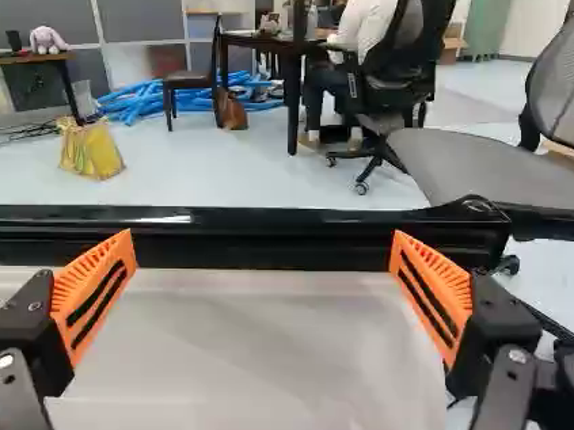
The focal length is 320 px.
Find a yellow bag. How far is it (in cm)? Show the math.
Position in the image: (91, 153)
Opposite edges: (63, 147), (116, 147)
Span in pixels = 116 - 63 = 53 px
Actual span ≈ 33.1 cm
Distance from the camera = focal length × actual span / span in pixels = 320 × 33.1 / 53 = 199.8 cm
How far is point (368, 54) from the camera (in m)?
1.674
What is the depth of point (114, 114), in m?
3.162
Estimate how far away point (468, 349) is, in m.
0.114
